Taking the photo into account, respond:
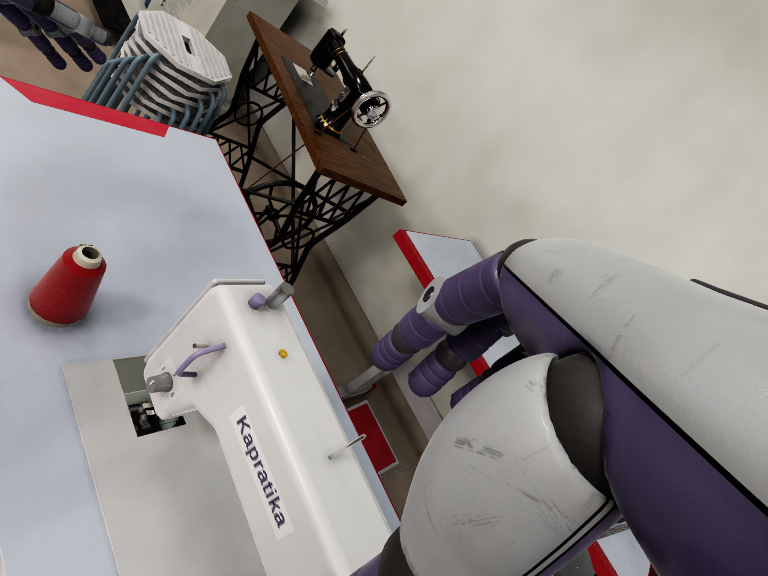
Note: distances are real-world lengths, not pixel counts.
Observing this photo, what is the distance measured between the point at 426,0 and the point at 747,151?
1424 mm

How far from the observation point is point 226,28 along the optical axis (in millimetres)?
2276

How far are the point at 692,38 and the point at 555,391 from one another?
1934mm

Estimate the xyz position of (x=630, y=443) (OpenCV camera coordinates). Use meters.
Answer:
(0.034, 0.021, 0.063)

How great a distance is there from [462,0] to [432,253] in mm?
1191

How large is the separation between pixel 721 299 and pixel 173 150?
3.375 ft

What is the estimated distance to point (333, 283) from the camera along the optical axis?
7.911 feet

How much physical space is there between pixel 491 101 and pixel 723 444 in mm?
2063

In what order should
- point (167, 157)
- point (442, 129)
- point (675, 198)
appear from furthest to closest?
point (442, 129) → point (675, 198) → point (167, 157)

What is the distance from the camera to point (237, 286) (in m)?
0.479

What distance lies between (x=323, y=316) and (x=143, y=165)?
1.430 m

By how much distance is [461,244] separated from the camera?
1.845 m

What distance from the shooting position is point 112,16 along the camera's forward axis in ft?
7.603

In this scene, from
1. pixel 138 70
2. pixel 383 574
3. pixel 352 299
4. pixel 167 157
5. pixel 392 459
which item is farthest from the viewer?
pixel 352 299

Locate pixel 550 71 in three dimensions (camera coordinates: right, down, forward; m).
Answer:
(0.637, -0.828, 1.781)

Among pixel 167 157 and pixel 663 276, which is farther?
pixel 167 157

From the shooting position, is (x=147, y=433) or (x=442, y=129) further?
(x=442, y=129)

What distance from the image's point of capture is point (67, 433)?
521mm

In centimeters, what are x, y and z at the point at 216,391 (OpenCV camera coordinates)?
(-16.7, 10.3, 46.3)

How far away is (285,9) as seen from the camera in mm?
2342

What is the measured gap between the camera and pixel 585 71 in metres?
1.710

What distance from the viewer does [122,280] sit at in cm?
68.4

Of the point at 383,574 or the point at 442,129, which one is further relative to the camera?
the point at 442,129
